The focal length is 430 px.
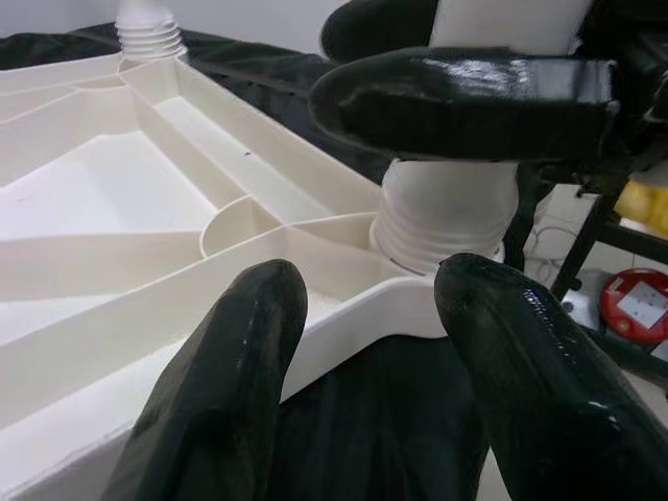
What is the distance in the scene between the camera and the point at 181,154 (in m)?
0.252

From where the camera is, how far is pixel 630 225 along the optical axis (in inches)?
31.67

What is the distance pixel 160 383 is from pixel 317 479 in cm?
9.5

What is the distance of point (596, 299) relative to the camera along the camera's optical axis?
94.6 centimetres

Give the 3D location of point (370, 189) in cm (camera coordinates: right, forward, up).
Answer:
(1.4, 19.6, 2.7)

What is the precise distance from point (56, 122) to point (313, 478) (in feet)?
0.842

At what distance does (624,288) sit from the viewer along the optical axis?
3.021 feet

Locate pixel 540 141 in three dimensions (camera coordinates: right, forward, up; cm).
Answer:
(4.2, 8.9, 2.2)

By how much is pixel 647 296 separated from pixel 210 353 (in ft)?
3.574

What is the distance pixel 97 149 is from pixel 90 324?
18.2 centimetres

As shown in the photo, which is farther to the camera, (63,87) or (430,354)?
(63,87)

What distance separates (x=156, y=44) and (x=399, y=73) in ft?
1.027

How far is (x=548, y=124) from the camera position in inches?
3.38

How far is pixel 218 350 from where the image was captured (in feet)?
0.205

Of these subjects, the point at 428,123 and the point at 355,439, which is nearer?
the point at 428,123

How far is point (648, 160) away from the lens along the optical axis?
89 mm

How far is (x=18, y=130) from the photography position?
238mm

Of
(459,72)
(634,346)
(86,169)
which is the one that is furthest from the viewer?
(634,346)

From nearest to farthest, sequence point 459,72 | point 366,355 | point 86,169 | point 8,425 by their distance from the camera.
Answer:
point 459,72
point 8,425
point 366,355
point 86,169

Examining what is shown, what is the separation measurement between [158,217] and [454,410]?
0.167 metres

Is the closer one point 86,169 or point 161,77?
point 86,169

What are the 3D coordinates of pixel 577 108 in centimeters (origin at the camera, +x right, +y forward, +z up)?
(4.8, 8.4, 2.8)

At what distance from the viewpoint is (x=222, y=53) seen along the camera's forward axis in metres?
0.460
